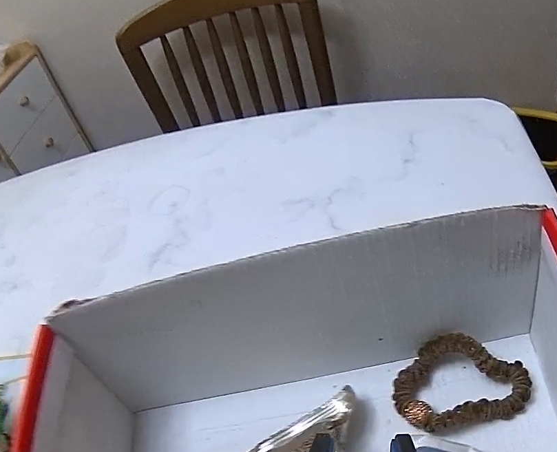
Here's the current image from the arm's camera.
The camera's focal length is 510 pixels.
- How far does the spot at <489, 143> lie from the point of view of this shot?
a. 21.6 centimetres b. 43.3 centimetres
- b. 43.3 centimetres
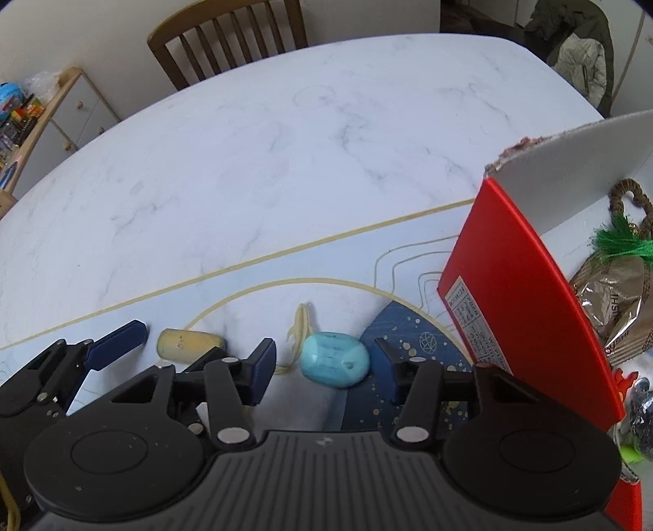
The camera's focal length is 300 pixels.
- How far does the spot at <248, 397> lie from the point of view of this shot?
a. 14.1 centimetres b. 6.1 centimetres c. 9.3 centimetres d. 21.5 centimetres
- c. 9.3 centimetres
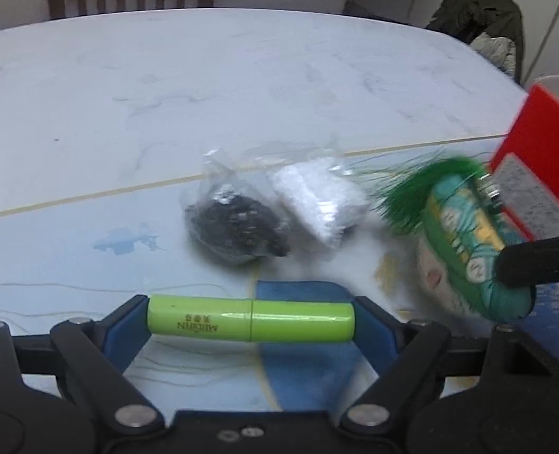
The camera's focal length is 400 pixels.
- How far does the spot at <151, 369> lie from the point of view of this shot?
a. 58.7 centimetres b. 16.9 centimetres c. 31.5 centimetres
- b. 16.9 centimetres
